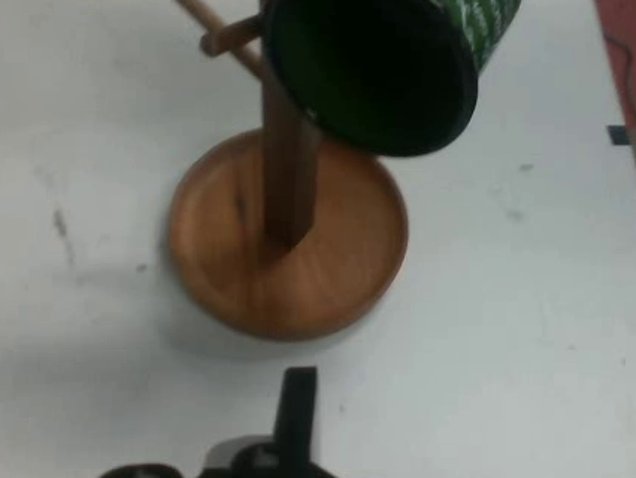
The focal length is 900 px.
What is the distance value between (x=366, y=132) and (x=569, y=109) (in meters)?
0.31

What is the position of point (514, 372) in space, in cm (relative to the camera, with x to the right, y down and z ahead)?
(11.8, 8.1, 54.1)

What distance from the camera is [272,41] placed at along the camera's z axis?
0.37m

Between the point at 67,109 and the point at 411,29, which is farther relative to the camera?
the point at 67,109

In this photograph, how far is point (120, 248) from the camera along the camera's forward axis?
1.901 feet

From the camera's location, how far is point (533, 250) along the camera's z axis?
58.6 centimetres

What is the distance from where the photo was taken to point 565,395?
1.753ft

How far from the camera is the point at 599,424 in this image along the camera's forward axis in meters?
0.53

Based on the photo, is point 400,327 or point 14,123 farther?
point 14,123

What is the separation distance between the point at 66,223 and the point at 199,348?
0.411 ft

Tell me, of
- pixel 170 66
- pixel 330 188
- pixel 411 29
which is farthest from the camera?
pixel 170 66

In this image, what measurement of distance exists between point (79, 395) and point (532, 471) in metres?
0.26

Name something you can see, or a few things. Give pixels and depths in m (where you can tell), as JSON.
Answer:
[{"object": "wooden mug tree", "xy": [284, 96]}, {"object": "green mug", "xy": [399, 29], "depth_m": 0.414}]

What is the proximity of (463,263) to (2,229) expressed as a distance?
29.4 cm

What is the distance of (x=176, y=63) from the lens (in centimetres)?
66.3

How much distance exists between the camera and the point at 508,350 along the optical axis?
549mm

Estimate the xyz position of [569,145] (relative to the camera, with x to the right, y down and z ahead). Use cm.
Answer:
(17.8, -6.6, 63.2)

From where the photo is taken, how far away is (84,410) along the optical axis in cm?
52.3
